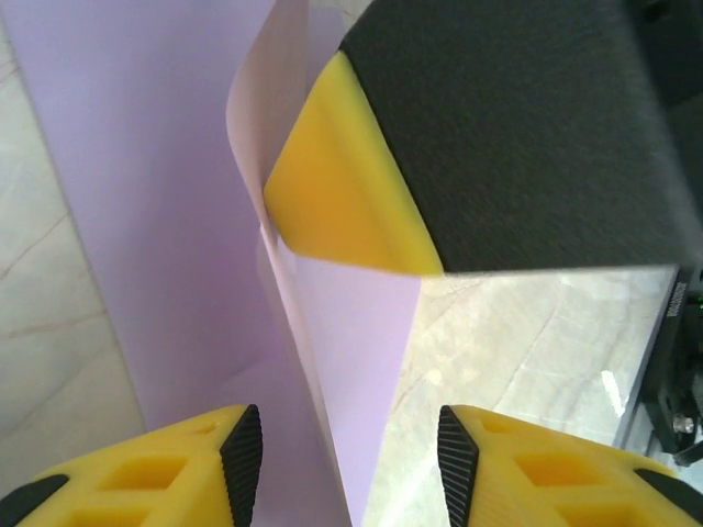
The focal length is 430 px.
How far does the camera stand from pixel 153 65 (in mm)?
105

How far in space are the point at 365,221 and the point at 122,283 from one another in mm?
60

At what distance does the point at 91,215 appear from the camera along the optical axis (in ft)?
0.305

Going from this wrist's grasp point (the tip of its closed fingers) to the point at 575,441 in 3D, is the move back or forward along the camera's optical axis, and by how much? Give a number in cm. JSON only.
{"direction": "back", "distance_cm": 2.1}

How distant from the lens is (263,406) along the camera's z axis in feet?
0.370

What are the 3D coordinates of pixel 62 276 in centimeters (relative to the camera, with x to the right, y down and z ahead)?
(-5.9, 0.2, 8.8)

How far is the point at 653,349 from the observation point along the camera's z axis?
0.959 feet

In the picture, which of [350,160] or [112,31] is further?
[112,31]

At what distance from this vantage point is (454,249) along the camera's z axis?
0.203 ft

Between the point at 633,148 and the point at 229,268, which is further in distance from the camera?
the point at 229,268

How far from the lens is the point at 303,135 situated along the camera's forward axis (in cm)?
6.9

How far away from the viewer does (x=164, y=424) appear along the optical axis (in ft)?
0.319

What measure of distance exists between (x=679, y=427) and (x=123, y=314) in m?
0.341

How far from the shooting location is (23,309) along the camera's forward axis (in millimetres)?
84

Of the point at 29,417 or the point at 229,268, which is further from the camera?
the point at 229,268

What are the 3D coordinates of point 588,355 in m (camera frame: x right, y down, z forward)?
(0.132, 0.049, 0.232)

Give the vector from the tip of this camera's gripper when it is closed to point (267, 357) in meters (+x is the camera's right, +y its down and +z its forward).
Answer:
(-0.022, -0.011, 0.022)

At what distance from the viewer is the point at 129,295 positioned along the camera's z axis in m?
0.096

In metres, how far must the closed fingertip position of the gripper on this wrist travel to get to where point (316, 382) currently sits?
0.032

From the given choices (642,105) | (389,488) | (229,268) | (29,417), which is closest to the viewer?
(642,105)

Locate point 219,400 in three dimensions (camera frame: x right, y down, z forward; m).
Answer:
(-0.031, 0.033, 0.106)

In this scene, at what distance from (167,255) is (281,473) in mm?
64

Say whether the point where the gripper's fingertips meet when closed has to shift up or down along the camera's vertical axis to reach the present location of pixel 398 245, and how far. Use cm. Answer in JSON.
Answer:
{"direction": "up", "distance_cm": 3.8}

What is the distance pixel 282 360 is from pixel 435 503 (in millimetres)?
80

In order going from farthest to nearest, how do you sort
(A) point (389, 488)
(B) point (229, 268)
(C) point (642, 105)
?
1. (A) point (389, 488)
2. (B) point (229, 268)
3. (C) point (642, 105)

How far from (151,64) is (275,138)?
35mm

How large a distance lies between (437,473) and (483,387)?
0.040 metres
